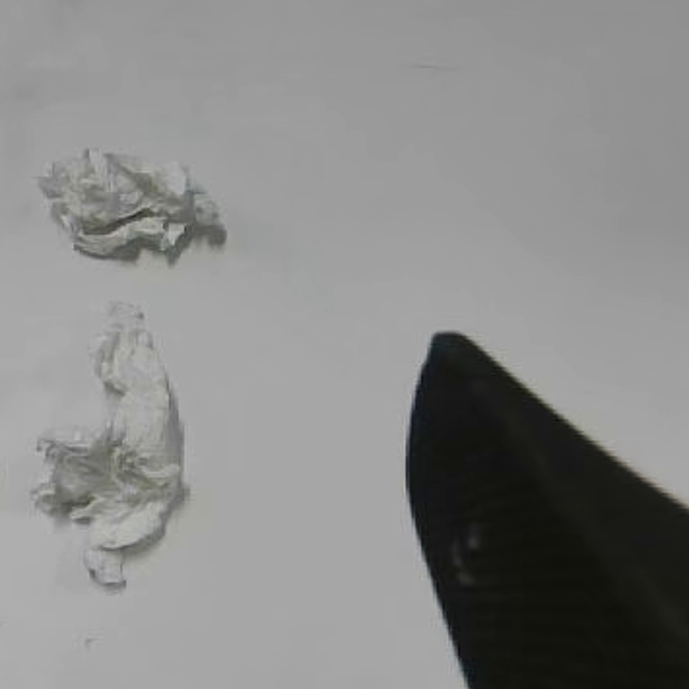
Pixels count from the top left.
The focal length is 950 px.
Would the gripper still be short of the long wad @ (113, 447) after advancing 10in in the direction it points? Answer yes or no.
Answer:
no
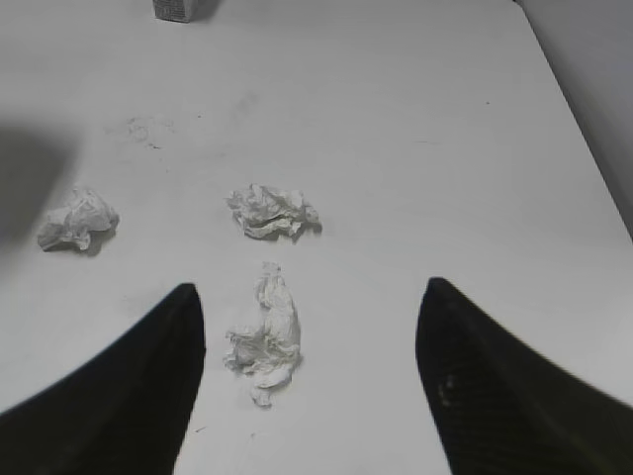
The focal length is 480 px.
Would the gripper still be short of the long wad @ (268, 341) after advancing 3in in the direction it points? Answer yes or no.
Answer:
yes
